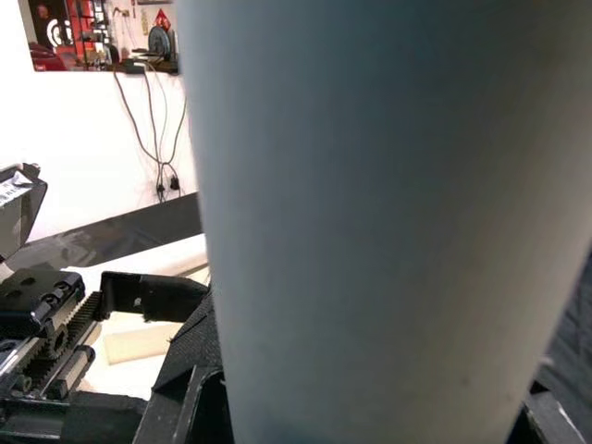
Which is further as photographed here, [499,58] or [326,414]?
[326,414]

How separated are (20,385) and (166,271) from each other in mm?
251

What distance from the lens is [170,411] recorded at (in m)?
0.06

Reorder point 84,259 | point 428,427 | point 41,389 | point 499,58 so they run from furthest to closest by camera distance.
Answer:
point 84,259 > point 41,389 > point 428,427 > point 499,58

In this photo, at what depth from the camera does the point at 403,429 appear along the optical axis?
0.06m

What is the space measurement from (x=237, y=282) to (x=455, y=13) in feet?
0.13

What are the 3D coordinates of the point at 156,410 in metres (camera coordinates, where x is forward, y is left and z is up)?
(0.061, 0.023, -0.031)

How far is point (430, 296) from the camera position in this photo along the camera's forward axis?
1.76 inches

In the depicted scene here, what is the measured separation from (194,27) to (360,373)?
48 mm

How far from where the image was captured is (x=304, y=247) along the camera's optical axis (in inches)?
1.76

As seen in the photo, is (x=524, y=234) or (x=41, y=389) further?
(x=41, y=389)

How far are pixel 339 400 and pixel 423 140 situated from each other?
0.127ft

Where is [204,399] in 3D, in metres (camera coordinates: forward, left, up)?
(0.063, 0.016, -0.030)

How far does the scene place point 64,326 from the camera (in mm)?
175

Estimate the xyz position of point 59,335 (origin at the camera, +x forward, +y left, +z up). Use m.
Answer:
(0.173, 0.110, -0.054)

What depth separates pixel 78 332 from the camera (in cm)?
18.3

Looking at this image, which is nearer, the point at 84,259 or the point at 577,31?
the point at 577,31

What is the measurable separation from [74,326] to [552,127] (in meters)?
0.21

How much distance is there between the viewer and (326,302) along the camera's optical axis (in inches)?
1.86

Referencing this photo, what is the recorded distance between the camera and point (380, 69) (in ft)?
0.12

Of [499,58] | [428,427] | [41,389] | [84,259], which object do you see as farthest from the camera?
[84,259]

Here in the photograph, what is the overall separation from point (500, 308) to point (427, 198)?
0.062ft

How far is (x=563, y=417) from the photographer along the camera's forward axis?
0.207ft
